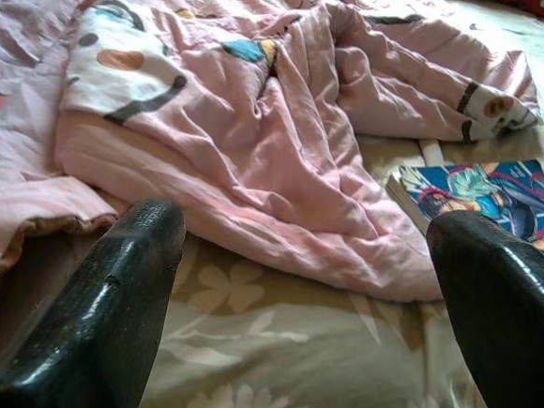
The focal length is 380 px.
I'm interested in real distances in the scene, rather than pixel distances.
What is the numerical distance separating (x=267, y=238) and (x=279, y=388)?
9.4 centimetres

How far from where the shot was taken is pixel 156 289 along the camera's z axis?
8.0 centimetres

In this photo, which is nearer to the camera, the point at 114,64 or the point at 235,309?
the point at 235,309

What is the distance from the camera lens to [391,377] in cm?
24.5

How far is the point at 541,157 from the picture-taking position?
47.7cm

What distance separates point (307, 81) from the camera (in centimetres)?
35.2

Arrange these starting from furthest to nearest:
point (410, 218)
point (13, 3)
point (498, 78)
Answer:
point (498, 78) → point (13, 3) → point (410, 218)

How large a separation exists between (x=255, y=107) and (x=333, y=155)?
8.1 centimetres

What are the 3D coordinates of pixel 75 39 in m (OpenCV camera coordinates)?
(-0.157, -0.132, 0.304)

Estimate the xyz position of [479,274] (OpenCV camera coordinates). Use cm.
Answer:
(4.2, 1.4, 7.5)

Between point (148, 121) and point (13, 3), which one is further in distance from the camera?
point (13, 3)

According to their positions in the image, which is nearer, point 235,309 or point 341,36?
point 235,309

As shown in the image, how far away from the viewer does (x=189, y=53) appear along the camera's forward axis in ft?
1.126

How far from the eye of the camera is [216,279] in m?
0.264

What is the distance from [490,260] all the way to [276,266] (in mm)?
194

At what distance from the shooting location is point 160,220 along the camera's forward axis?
0.089 m

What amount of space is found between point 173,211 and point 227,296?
17.3 cm

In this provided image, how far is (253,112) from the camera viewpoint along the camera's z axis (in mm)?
315

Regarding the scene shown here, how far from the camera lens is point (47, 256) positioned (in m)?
0.204

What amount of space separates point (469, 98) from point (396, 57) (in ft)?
0.318

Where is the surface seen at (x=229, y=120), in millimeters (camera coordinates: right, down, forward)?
(-34, -68, 308)

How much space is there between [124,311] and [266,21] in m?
0.485

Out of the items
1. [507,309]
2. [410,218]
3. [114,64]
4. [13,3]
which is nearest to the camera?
[507,309]
